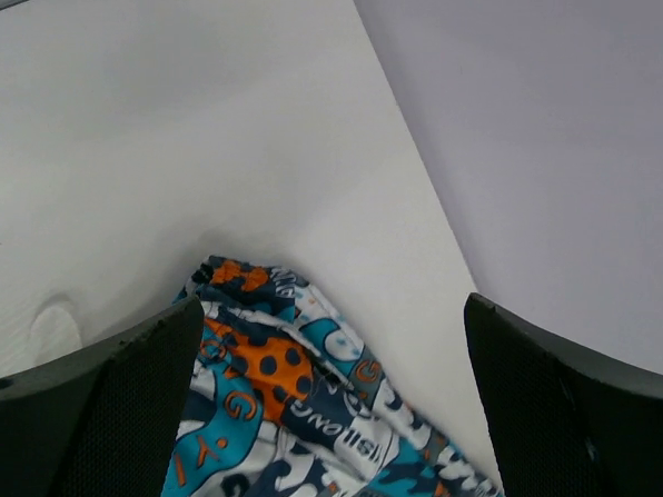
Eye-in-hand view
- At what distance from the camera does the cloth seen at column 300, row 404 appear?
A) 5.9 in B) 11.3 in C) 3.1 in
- B
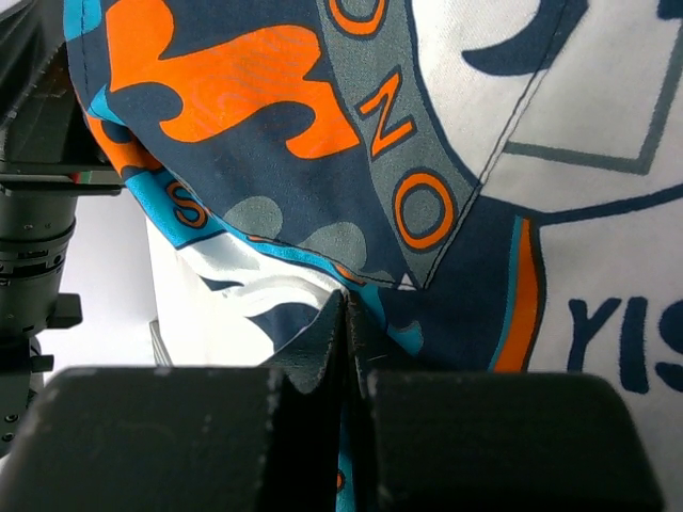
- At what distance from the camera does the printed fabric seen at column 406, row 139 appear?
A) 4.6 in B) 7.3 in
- A
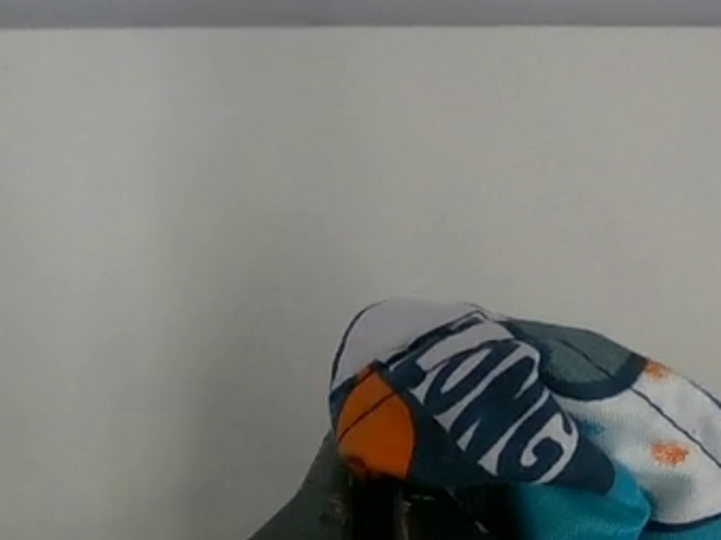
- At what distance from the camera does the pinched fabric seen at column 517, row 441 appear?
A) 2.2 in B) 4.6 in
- B
